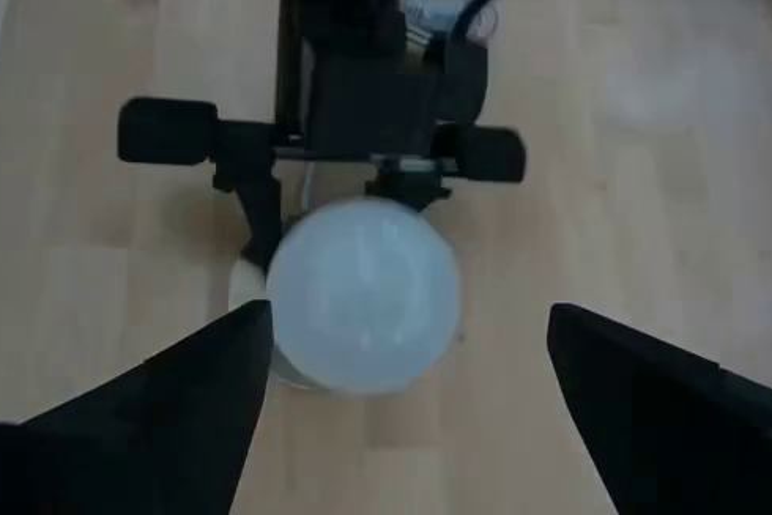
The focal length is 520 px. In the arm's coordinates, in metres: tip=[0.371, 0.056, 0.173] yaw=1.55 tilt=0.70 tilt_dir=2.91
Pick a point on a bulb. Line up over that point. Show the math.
Bulb: at (363, 298)
Going straight down, the gripper lands at: (320, 372)
Error right in the image ≈ -0.002 m
Error up in the image ≈ 0.013 m
Image right, in the arm's axes = (cos(yaw), sin(yaw)) = (cos(1.55), sin(1.55)) = (0.021, 1.000)
Image up, in the arm's axes = (-sin(yaw), cos(yaw)) = (-1.000, 0.021)
Move = error right · image right + error up · image up = -0.002 · (0.021, 1.000) + 0.013 · (-1.000, 0.021) = (-0.013, -0.002) m
New position = tip + move = (0.371, 0.056) + (-0.013, -0.002) = (0.358, 0.054) m
Distance to move = √((-0.013)² + (-0.002)²) = 0.013 m
Lined up before the move (within 0.02 m)? 0.013 < 0.02, so yes
